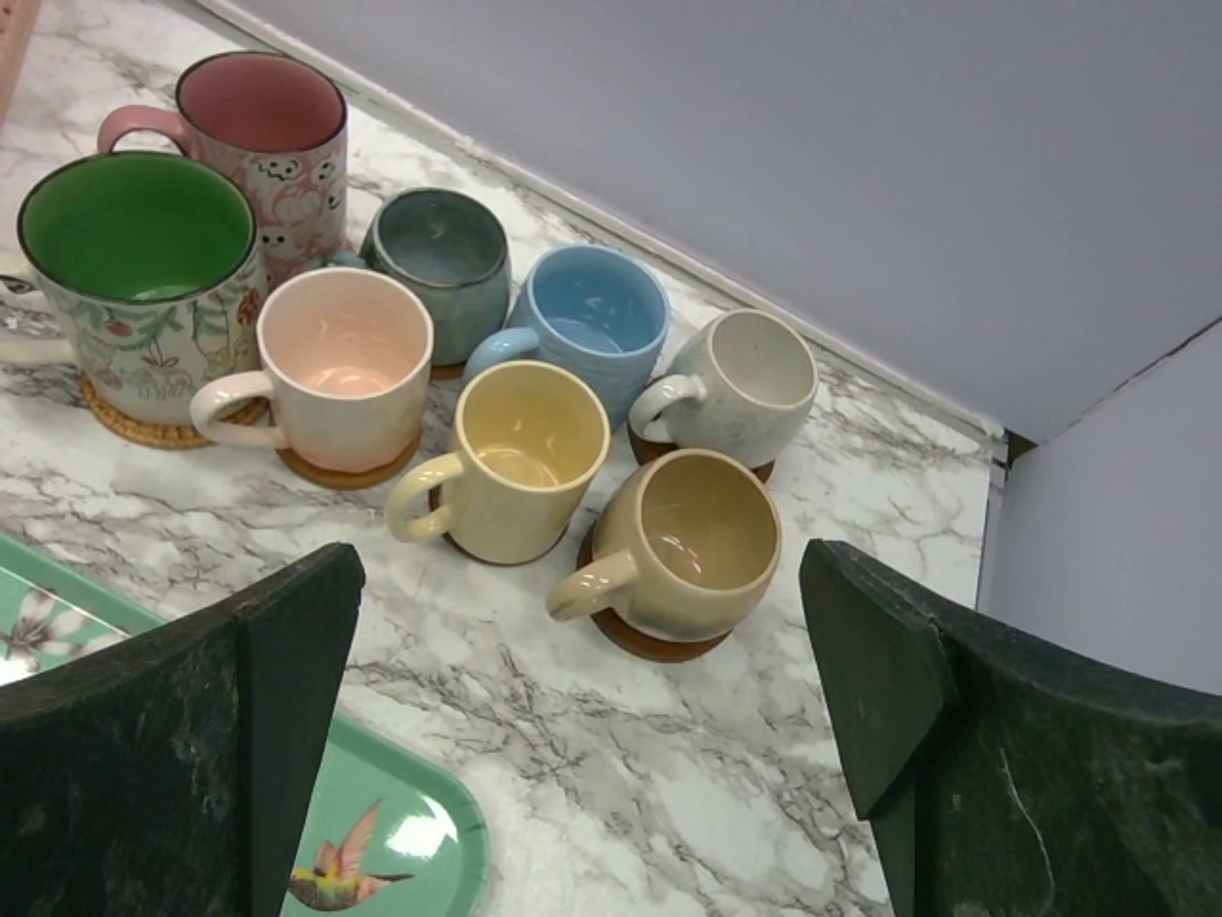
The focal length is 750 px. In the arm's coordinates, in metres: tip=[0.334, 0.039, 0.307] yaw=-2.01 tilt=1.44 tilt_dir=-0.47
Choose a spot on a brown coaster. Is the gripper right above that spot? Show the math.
Brown coaster: at (149, 434)
Spot straight below the gripper: (434, 782)
Error right in the image ≈ -0.180 m
Error up in the image ≈ 0.178 m
Image right, in the arm's axes = (cos(yaw), sin(yaw)) = (cos(-2.01), sin(-2.01)) = (-0.425, -0.905)
Image up, in the arm's axes = (-sin(yaw), cos(yaw)) = (0.905, -0.425)
Move = error right * image right + error up * image up = -0.180 * (-0.425, -0.905) + 0.178 * (0.905, -0.425) = (0.238, 0.087) m
New position = tip + move = (0.334, 0.039) + (0.238, 0.087) = (0.572, 0.126) m
Length of the move = sqrt(0.238^2 + 0.087^2) = 0.253 m
Lined up (within 0.02 m)? 0.253 >= 0.02, so no
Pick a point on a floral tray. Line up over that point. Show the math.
Floral tray: at (396, 831)
Spot straight below the gripper: (434, 782)
Error right in the image ≈ -0.015 m
Error up in the image ≈ -0.022 m
Image right, in the arm's axes = (cos(yaw), sin(yaw)) = (cos(-2.01), sin(-2.01)) = (-0.425, -0.905)
Image up, in the arm's axes = (-sin(yaw), cos(yaw)) = (0.905, -0.425)
Move = error right * image right + error up * image up = -0.015 * (-0.425, -0.905) + (-0.022) * (0.905, -0.425) = (-0.014, 0.023) m
New position = tip + move = (0.334, 0.039) + (-0.014, 0.023) = (0.320, 0.062) m
Length of the move = sqrt((-0.014)^2 + 0.023^2) = 0.027 m
Already lined up (within 0.02 m)? 0.027 >= 0.02, so no
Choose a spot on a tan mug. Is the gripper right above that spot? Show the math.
Tan mug: at (690, 530)
Spot straight below the gripper: (434, 782)
Error right in the image ≈ 0.134 m
Error up in the image ≈ 0.145 m
Image right, in the arm's axes = (cos(yaw), sin(yaw)) = (cos(-2.01), sin(-2.01)) = (-0.425, -0.905)
Image up, in the arm's axes = (-sin(yaw), cos(yaw)) = (0.905, -0.425)
Move = error right * image right + error up * image up = 0.134 * (-0.425, -0.905) + 0.145 * (0.905, -0.425) = (0.074, -0.183) m
New position = tip + move = (0.334, 0.039) + (0.074, -0.183) = (0.408, -0.144) m
Length of the move = sqrt(0.074^2 + (-0.183)^2) = 0.197 m
Lined up (within 0.02 m)? 0.197 >= 0.02, so no
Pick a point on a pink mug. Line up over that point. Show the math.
Pink mug: at (260, 115)
Spot straight below the gripper: (434, 782)
Error right in the image ≈ -0.151 m
Error up in the image ≈ 0.345 m
Image right, in the arm's axes = (cos(yaw), sin(yaw)) = (cos(-2.01), sin(-2.01)) = (-0.425, -0.905)
Image up, in the arm's axes = (-sin(yaw), cos(yaw)) = (0.905, -0.425)
Move = error right * image right + error up * image up = -0.151 * (-0.425, -0.905) + 0.345 * (0.905, -0.425) = (0.376, -0.010) m
New position = tip + move = (0.334, 0.039) + (0.376, -0.010) = (0.710, 0.029) m
Length of the move = sqrt(0.376^2 + (-0.010)^2) = 0.376 m
Already lined up (within 0.02 m)? 0.376 >= 0.02, so no
